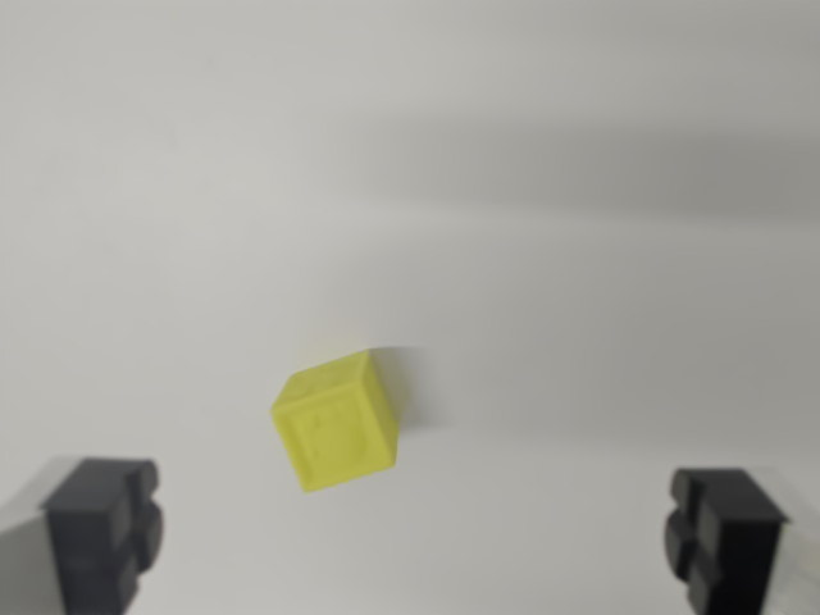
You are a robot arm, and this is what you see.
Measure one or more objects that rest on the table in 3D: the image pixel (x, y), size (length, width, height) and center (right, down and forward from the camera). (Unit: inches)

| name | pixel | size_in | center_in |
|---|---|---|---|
| yellow cube block | [335, 420] | [2.3, 2.3, 2.1] | [-1.6, 2.5, 15.1] |

